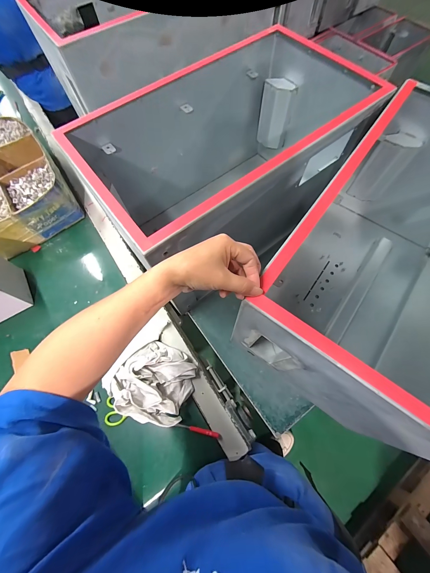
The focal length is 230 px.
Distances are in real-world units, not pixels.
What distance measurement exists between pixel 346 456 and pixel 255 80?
4.933ft

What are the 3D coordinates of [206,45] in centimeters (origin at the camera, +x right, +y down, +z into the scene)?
(-2.4, -69.7, 66.9)

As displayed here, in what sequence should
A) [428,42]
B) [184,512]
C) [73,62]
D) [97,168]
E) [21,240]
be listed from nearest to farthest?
1. [184,512]
2. [97,168]
3. [73,62]
4. [21,240]
5. [428,42]

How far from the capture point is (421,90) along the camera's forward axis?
0.418 m

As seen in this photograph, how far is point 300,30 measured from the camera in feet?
5.059

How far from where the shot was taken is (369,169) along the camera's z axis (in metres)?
0.544

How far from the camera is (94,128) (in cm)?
43.2

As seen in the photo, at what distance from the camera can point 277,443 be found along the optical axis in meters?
1.042

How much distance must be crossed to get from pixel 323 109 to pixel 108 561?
766 mm

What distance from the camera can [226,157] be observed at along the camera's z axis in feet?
2.368

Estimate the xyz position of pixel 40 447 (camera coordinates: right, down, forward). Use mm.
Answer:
(-138, 127, 183)

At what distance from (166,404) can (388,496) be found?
48.81 inches

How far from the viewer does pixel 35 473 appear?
172 millimetres

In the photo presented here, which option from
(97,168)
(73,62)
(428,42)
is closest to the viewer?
(97,168)

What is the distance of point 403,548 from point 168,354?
1.193 meters

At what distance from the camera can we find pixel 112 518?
19.3cm

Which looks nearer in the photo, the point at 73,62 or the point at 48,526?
the point at 48,526

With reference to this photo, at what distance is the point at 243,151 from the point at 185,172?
23.0cm

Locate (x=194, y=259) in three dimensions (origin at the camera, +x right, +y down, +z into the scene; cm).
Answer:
(-2.1, -2.7, 23.5)

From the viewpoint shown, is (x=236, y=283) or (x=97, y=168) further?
(x=97, y=168)

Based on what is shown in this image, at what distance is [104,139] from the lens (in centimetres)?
45.7

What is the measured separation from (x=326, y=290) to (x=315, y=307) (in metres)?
0.055

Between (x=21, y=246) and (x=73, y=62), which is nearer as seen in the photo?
(x=73, y=62)
